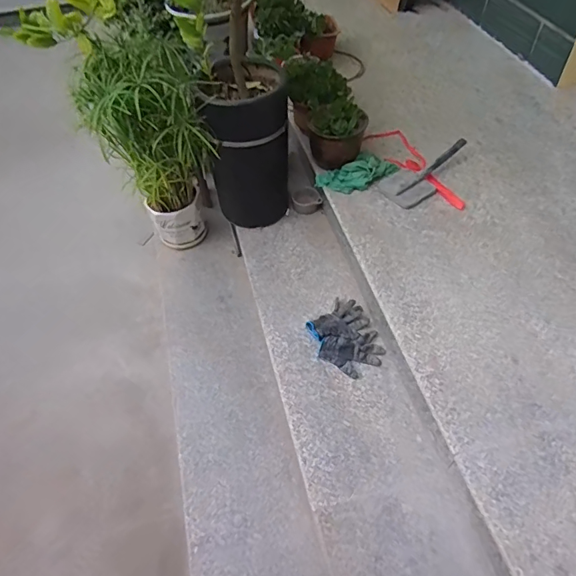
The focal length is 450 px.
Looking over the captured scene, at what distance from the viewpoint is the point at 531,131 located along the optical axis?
1.678 metres

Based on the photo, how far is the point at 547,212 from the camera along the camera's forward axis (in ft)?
4.683

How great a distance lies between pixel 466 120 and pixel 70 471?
6.111 feet

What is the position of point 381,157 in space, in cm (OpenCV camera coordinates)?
(33.6, -47.0, 162.6)

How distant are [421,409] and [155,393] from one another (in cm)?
87.0

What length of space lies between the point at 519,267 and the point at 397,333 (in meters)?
0.435

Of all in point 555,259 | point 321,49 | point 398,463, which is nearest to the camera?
point 398,463

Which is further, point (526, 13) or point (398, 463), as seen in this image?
point (526, 13)

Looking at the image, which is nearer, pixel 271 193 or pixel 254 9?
pixel 271 193

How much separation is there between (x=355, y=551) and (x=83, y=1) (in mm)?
1486

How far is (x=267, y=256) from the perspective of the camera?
1544 millimetres

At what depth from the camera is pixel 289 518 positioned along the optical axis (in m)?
1.173

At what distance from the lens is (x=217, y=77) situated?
135.2cm

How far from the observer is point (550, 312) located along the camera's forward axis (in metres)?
1.193

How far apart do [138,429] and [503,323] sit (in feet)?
3.742

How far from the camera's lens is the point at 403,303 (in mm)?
1219

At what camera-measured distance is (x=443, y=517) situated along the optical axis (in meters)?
1.021

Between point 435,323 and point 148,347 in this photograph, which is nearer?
point 435,323

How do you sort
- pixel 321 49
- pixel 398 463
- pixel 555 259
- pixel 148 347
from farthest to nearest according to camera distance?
1. pixel 321 49
2. pixel 148 347
3. pixel 555 259
4. pixel 398 463

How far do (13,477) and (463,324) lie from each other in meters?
1.421

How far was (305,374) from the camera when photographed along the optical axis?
126.4 cm

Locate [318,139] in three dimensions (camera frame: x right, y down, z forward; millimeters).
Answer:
(105, -513, 1567)

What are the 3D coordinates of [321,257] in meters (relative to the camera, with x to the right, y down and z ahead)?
(0.114, -0.105, 1.540)
